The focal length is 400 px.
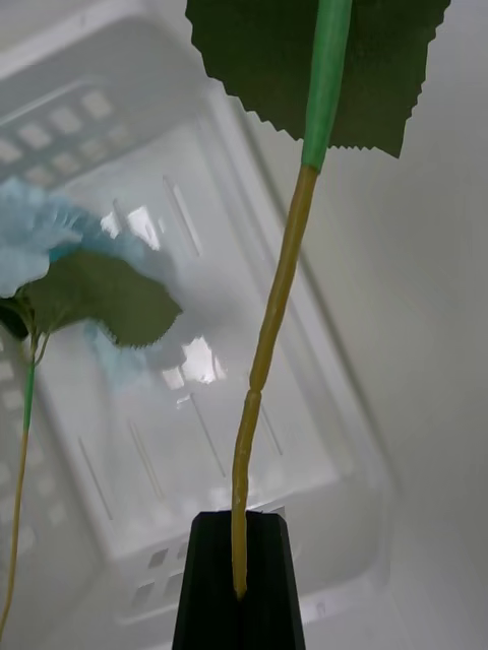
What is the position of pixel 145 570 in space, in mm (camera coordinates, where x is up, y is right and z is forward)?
(-191, -75, 307)

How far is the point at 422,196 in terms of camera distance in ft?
1.065

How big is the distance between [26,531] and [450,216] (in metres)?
0.407

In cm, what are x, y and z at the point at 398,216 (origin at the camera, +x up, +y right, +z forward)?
(9.0, 12.8, 32.7)

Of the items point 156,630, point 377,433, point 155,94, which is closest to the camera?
point 156,630

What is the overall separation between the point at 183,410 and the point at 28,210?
0.209 metres

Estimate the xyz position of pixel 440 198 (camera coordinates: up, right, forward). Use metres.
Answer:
(0.104, 0.162, 0.323)

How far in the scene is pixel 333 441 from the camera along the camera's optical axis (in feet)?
1.040

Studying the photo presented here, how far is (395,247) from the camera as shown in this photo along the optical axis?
0.327 meters

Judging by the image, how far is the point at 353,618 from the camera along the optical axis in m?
0.331

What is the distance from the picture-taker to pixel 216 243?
0.334 metres

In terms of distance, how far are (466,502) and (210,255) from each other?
29.1 centimetres

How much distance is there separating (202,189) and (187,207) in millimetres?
20

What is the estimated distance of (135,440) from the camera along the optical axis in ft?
1.112

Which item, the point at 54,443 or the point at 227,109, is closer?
the point at 227,109

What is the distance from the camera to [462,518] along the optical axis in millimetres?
321

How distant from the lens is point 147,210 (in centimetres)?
34.1

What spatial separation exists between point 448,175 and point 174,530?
373mm

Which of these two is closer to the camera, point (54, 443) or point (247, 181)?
point (247, 181)

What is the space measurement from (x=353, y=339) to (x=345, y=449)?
8.9 cm

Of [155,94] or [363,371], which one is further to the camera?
[363,371]

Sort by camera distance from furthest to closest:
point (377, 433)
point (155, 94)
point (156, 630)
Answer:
point (377, 433) → point (155, 94) → point (156, 630)

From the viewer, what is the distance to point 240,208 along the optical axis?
33.4 centimetres
